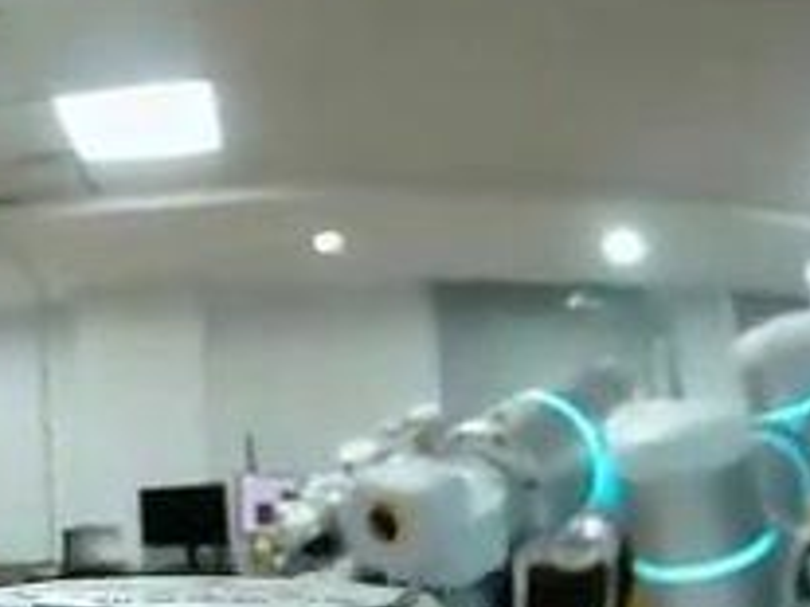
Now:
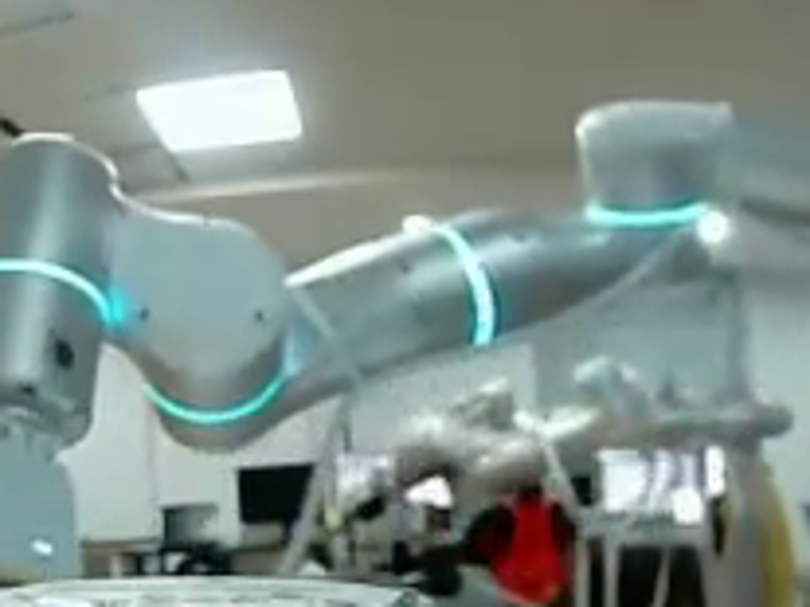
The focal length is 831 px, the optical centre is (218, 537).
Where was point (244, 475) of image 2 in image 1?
[147, 496]
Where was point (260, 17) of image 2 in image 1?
[191, 26]
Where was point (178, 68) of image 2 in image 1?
[100, 75]
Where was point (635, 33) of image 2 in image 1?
[573, 54]
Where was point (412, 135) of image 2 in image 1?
[333, 150]
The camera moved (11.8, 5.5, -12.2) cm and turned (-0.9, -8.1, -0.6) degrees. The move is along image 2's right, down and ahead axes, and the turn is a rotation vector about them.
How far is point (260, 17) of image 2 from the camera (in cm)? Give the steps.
In image 1: (191, 26)
Lens distortion: too large to triangulate
Depth ≈ 240.7 cm
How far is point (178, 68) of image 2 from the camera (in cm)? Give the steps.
In image 1: (100, 75)
Lens distortion: too large to triangulate
Depth ≈ 275.4 cm
